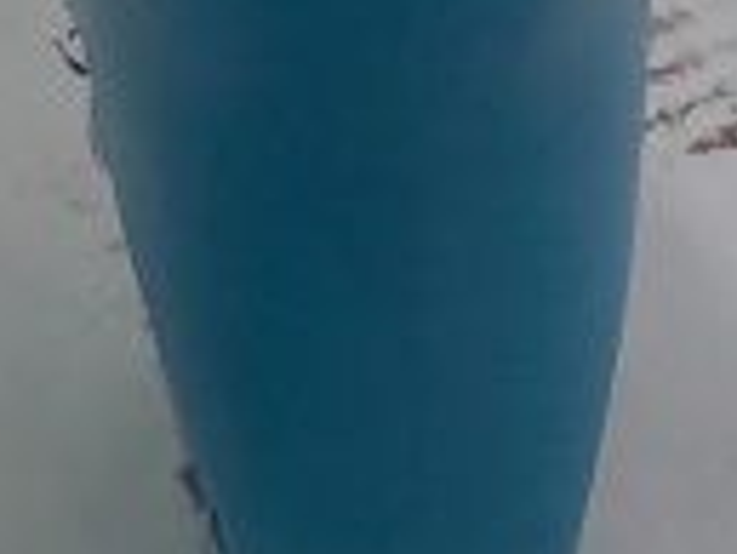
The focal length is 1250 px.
From the viewpoint of this shot, is pixel column 162, row 522 under 5.8 in away?
1. Yes
2. No

2.

The bottle at column 379, row 179 — depth?
1. 3.0 in
2. 5.2 in
3. 1.0 in
4. 1.7 in

1.

How far is pixel column 162, row 134 from me, looking through this camera?
1. 6.5 in
2. 0.7 in
3. 3.1 in
4. 1.4 in

3.

Roughly how far is the bottle at column 379, row 179 from pixel column 397, row 31 in the actual scene?

0.5 in

